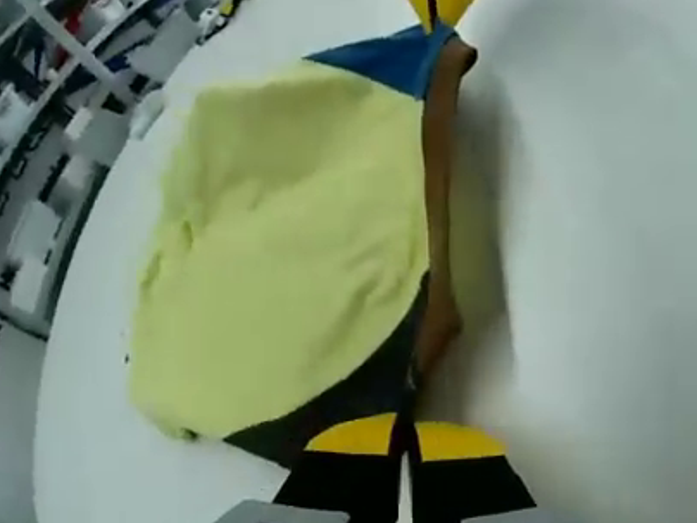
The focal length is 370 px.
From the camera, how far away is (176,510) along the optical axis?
188 mm

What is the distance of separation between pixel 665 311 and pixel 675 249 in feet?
0.088

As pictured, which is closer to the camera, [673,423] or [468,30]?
[673,423]

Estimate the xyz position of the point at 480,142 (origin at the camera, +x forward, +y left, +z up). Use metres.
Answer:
(0.178, -0.069, 0.064)

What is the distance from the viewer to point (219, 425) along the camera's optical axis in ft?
0.565

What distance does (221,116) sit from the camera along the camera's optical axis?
0.214 metres

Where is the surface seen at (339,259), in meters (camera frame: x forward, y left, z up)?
(0.178, 0.005, 0.001)

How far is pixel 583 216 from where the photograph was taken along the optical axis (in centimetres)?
13.0

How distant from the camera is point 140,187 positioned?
517 mm

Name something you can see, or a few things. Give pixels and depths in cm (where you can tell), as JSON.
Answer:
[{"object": "blue band", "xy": [371, 61]}, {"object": "round white table", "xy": [677, 290], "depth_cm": 9.5}, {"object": "yellow garment", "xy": [285, 247], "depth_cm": 19.8}]

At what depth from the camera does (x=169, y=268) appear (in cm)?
24.0

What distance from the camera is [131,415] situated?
0.261m

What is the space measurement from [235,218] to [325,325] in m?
0.107

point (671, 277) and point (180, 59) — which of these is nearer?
point (671, 277)

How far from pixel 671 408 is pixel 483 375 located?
0.075m

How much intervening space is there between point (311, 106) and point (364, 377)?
0.159m

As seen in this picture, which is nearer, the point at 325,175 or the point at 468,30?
the point at 325,175

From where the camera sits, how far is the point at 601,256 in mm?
119
